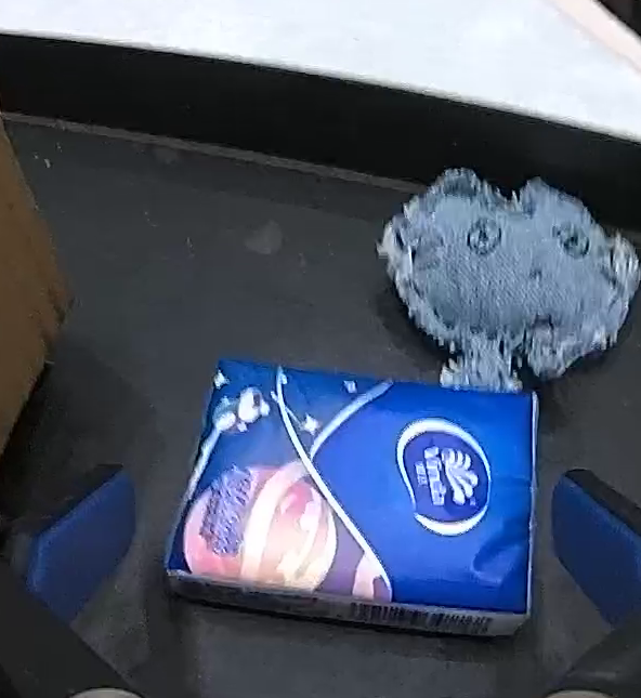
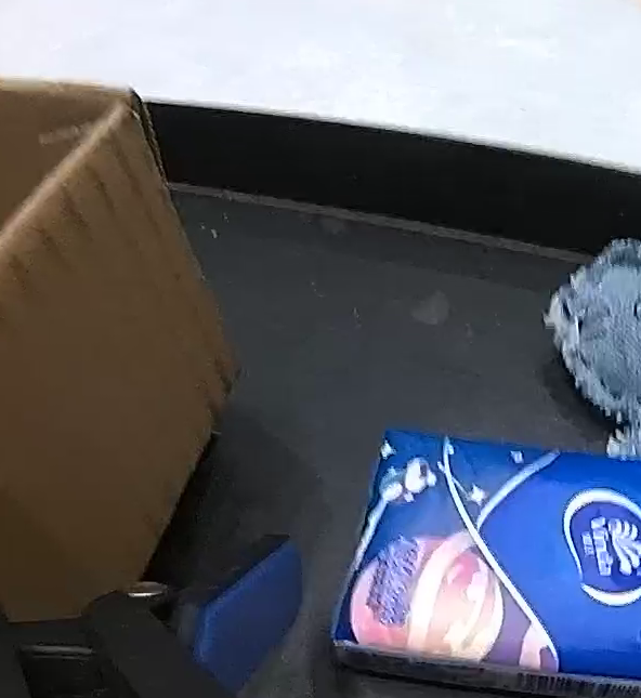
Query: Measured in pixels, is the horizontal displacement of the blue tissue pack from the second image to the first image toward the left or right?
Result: Left.
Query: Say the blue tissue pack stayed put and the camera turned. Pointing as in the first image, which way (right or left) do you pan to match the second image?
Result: Left.
